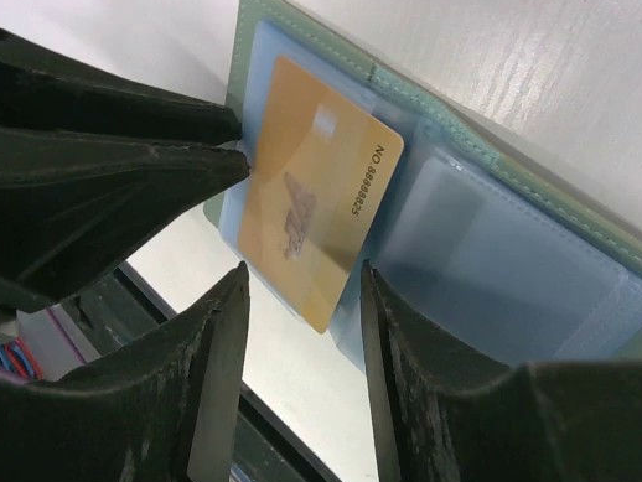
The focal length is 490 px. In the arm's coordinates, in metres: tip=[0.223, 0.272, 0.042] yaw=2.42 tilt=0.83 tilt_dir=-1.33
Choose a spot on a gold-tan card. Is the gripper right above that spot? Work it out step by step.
Gold-tan card: pixel (325, 156)
Where the gripper would land: (337, 259)
Offset right in the picture ≈ -0.006 m
Offset up in the picture ≈ 0.033 m
Picture right, in the arm's axes = (cos(yaw), sin(yaw)) = (cos(2.42), sin(2.42)) = (-0.751, 0.661)
Picture up, in the arm's axes = (-sin(yaw), cos(yaw)) = (-0.661, -0.751)
Move = offset right × picture right + offset up × picture up = -0.006 × (-0.751, 0.661) + 0.033 × (-0.661, -0.751) = (-0.017, -0.029) m
Target = tip + move = (0.223, 0.272) + (-0.017, -0.029) = (0.206, 0.243) m
Distance to move = √((-0.017)² + (-0.029)²) = 0.034 m
Lined up (within 0.02 m)? 0.034 ≥ 0.02, so no
